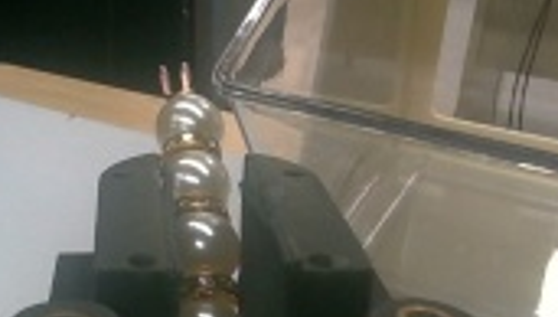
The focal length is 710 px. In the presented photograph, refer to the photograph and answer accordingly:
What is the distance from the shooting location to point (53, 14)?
1458 mm

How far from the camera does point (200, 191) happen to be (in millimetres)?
108

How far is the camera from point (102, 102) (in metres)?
0.643

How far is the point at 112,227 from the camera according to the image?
0.086 metres

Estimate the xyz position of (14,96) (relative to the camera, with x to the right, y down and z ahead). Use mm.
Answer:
(-253, -61, 655)

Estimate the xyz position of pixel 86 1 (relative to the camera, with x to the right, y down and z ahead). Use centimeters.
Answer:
(-39.6, -32.2, 144.0)

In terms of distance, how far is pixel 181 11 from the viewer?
5.012ft

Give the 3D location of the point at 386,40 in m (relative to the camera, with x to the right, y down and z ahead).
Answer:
(0.033, -0.037, 0.242)

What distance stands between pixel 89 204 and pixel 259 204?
0.394 m

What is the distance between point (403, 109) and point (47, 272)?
23.7 cm

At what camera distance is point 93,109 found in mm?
628

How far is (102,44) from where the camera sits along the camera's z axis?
1.475m

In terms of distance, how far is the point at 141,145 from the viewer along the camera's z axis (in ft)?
1.785

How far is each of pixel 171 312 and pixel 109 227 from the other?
0.047 ft

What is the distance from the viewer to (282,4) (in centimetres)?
16.1
